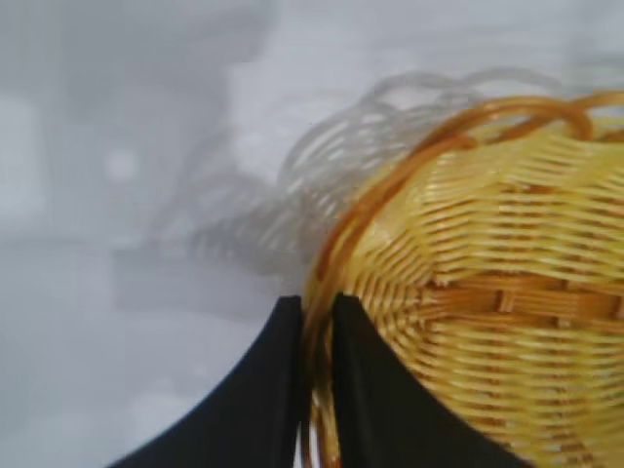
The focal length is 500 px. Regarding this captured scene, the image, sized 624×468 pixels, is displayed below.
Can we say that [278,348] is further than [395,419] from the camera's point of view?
Yes

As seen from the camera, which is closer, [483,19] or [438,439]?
[438,439]

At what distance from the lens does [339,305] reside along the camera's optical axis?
0.375ft

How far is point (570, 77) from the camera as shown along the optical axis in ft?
0.485

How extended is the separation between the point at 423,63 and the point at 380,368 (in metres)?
0.088

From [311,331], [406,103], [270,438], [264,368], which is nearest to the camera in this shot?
[270,438]

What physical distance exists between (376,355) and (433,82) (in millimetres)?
83

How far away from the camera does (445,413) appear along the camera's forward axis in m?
0.076

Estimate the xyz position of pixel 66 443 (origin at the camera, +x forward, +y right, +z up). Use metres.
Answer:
(0.154, -0.076, -0.068)

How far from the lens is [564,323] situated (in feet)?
0.491

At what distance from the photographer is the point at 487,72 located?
5.69 inches

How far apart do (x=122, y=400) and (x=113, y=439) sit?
14mm

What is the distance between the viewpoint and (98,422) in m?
0.155

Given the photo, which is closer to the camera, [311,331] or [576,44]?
[311,331]

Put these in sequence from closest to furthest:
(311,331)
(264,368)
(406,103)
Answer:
(264,368), (311,331), (406,103)

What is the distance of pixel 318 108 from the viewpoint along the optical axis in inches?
5.45

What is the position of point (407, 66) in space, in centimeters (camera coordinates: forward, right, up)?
(14.0, 2.5, 4.3)

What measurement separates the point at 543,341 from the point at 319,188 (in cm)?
8.0

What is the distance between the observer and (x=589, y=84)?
0.150m

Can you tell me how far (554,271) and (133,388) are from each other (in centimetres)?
12.9

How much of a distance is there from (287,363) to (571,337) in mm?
102

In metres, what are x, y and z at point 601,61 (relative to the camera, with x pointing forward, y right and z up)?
(0.148, 0.082, 0.046)

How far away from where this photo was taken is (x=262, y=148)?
5.46 inches
